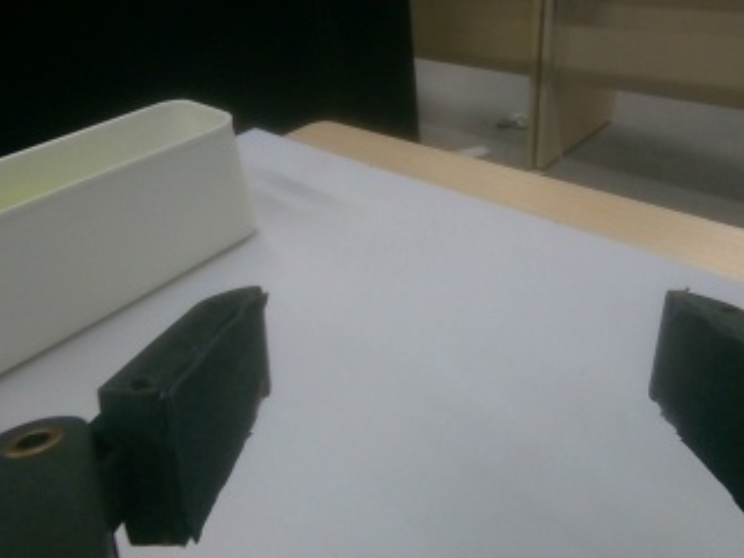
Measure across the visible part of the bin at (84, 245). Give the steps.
Physical size: about 13.0 cm
Opposite edges: (16, 154), (103, 316)
Size in pixels = sqrt((103 - 16)^2 + (316 - 154)^2) = 184 px
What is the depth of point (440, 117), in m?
2.377
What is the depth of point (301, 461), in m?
0.249
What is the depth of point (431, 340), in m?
0.305
